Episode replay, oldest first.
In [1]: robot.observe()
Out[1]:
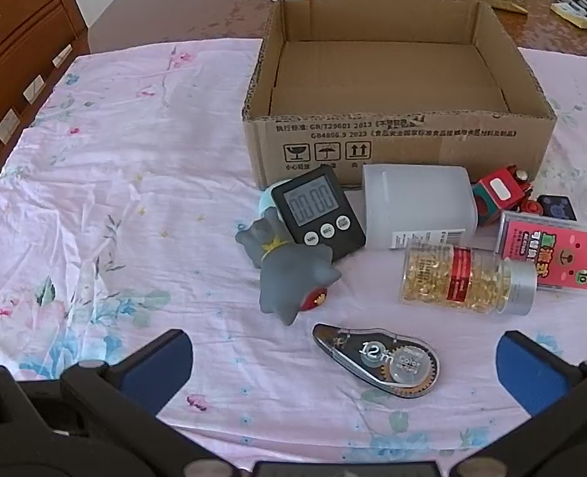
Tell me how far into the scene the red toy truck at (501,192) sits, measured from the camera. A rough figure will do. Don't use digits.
three hundred twelve millimetres
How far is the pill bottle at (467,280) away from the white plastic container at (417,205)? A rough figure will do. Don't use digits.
sixty-nine millimetres
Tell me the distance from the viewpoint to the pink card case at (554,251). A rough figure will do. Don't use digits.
three hundred millimetres
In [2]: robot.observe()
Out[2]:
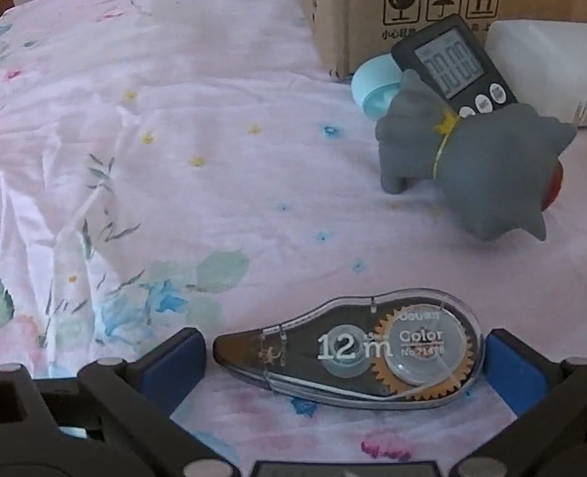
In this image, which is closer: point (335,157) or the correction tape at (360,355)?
the correction tape at (360,355)
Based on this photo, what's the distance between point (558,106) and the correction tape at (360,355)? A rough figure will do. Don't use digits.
one hundred fifty-three millimetres
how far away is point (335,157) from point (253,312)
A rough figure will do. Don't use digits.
eighty-three millimetres
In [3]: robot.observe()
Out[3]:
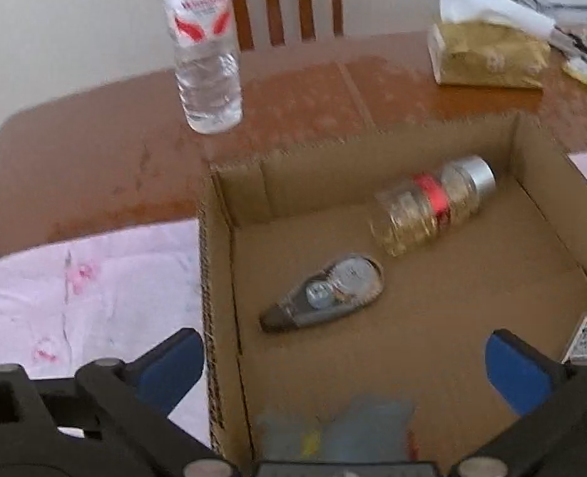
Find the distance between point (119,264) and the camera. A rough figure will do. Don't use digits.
three hundred fifty-two millimetres
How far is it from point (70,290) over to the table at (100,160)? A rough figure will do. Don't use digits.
one hundred seventy millimetres
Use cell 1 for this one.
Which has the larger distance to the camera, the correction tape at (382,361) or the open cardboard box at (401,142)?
the open cardboard box
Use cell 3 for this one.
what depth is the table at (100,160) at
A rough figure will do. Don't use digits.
four hundred fifty-seven millimetres
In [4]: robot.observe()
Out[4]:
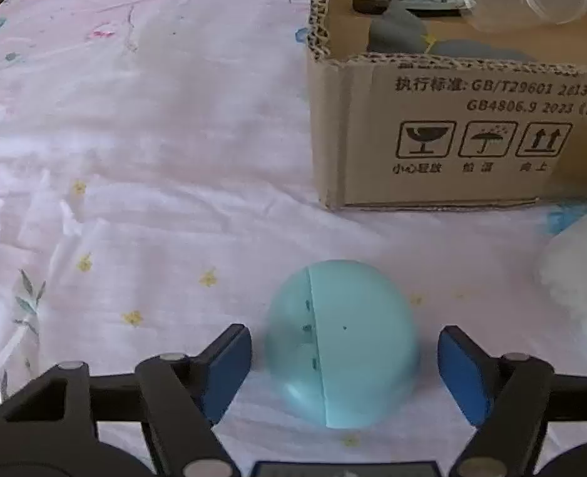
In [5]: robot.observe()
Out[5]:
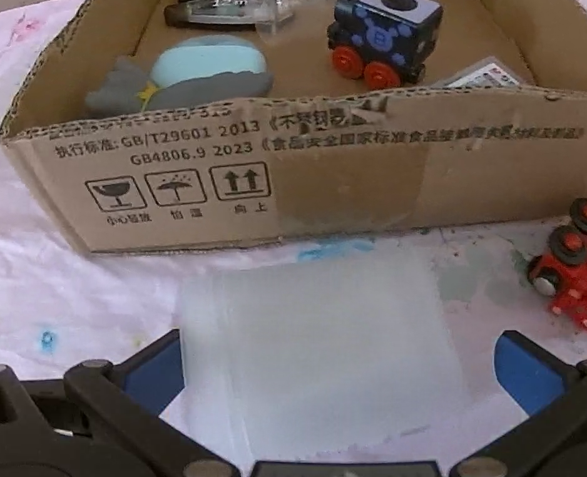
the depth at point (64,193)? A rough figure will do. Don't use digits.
one hundred fifty-nine millimetres
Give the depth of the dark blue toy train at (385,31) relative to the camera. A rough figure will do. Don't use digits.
one hundred ninety-three millimetres
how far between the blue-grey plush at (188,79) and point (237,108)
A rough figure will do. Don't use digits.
sixty-five millimetres
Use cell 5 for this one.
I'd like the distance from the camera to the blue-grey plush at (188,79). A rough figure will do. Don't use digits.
one hundred eighty-six millimetres
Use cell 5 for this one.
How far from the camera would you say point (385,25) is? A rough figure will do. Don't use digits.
one hundred ninety-one millimetres
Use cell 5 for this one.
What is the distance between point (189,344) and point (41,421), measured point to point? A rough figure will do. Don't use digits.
one hundred six millimetres
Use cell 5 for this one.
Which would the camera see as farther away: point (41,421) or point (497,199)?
point (497,199)
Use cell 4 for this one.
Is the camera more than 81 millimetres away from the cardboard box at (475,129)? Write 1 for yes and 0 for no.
1
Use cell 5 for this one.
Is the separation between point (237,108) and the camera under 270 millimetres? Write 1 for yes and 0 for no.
1
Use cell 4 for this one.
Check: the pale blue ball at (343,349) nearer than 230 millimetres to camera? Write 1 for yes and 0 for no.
1
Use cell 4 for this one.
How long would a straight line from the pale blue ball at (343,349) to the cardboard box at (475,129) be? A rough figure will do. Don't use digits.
eighty-seven millimetres
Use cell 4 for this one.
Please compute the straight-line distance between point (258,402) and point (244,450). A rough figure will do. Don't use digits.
seventeen millimetres
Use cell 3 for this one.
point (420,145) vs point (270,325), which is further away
point (420,145)
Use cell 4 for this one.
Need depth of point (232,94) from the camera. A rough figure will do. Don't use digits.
two hundred thirty-four millimetres
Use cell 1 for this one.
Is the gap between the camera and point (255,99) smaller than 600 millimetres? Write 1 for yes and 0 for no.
1
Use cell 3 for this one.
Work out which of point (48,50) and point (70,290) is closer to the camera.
point (70,290)
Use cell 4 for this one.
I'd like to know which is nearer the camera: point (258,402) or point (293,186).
point (258,402)
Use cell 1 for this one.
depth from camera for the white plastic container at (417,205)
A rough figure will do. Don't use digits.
three hundred twenty-three millimetres
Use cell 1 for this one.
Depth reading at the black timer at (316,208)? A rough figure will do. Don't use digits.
three hundred forty-five millimetres
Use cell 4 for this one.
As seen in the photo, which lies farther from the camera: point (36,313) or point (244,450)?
point (36,313)
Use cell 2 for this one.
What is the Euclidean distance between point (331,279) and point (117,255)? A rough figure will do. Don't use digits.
eighty-six millimetres
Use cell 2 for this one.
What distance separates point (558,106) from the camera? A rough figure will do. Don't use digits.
one hundred eighty-nine millimetres
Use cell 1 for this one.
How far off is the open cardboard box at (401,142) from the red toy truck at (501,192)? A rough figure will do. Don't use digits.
eighty-six millimetres
